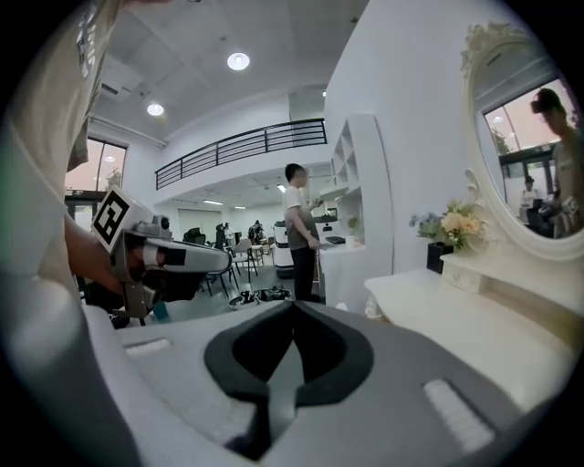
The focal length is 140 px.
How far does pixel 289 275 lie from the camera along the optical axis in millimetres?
2785

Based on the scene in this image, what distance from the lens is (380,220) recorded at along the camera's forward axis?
3.527 ft

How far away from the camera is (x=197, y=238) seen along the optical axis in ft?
8.958

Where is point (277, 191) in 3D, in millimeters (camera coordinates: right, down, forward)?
(-511, -1444, 4995)

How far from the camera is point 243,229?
5217 millimetres

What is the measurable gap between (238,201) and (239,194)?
0.254 meters

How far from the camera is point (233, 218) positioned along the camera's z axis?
532.6cm

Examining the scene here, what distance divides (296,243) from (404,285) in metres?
1.203

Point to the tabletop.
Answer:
(456, 314)

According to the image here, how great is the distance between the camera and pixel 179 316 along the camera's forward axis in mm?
1526

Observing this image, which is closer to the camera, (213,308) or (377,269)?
(377,269)

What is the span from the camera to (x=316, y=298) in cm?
182.2

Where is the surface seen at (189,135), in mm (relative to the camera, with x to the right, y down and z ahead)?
(-3900, -3649, 3931)

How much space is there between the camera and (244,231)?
521.5cm

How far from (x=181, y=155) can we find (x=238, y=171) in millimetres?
2792

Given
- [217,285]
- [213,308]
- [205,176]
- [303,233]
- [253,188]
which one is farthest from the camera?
[253,188]

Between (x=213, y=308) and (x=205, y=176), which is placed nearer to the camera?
(x=213, y=308)

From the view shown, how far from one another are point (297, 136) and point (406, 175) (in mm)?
3893
